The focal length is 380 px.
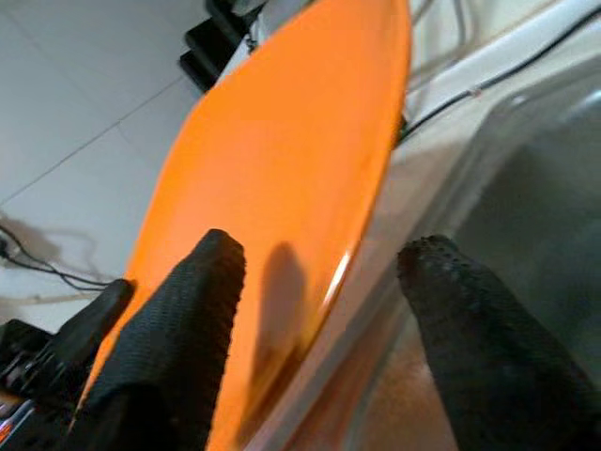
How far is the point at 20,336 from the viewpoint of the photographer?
27.4cm

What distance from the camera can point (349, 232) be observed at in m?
0.10

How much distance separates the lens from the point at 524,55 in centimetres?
35.3

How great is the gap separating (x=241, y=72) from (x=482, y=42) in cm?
29.8

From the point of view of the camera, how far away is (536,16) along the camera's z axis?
0.34 metres

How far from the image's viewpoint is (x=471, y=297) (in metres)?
0.07

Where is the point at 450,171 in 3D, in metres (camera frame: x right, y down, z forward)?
(0.125, -0.041, 0.314)

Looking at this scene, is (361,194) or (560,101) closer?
(361,194)

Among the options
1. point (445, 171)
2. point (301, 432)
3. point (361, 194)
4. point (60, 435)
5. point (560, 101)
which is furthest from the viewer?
point (445, 171)

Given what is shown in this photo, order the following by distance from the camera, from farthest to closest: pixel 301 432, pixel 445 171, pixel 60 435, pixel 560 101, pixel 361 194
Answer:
1. pixel 445 171
2. pixel 560 101
3. pixel 60 435
4. pixel 301 432
5. pixel 361 194

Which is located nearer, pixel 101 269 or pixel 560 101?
pixel 560 101

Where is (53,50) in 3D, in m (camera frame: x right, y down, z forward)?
(-0.529, -0.362, 0.796)

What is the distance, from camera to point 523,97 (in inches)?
12.36

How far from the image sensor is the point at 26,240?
2.372 feet

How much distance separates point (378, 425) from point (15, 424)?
20.0 centimetres

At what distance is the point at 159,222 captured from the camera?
263 mm

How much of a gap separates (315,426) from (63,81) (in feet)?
2.92

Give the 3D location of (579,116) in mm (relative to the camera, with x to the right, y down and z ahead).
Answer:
(196, -72, 262)

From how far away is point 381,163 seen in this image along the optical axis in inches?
3.62

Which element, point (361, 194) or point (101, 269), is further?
point (101, 269)

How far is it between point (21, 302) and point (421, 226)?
0.77 meters

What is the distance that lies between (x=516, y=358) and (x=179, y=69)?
97.1 centimetres

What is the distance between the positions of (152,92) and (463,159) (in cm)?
76.8
